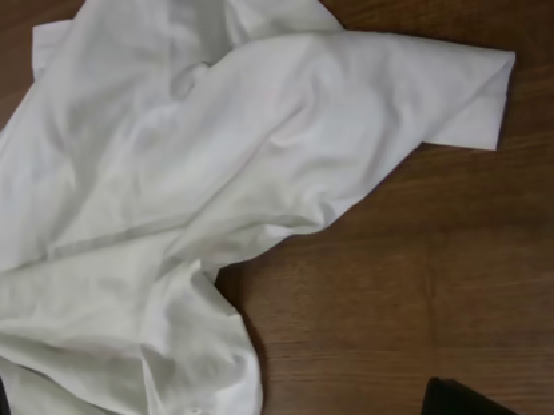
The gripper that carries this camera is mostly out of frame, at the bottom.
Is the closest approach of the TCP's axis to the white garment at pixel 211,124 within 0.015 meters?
no

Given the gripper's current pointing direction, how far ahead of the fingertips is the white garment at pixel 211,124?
approx. 181 millimeters

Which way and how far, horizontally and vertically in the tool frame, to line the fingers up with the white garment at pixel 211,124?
left by 8 millimeters; up by 28 millimeters

